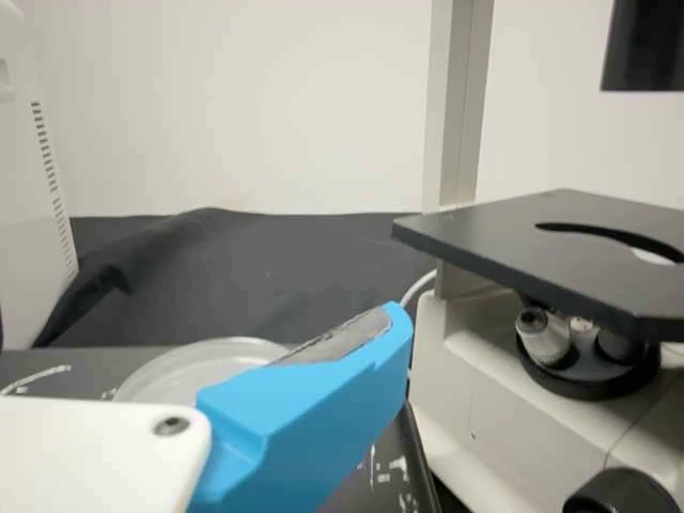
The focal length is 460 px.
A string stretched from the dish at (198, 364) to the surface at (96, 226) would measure 0.938 meters.
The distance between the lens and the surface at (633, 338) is 0.186 meters.
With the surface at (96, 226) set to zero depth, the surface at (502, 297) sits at -0.704 meters.
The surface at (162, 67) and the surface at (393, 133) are 0.513 meters apart.
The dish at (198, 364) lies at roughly 0.253 meters from the camera.
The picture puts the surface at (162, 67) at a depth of 1.003 meters.
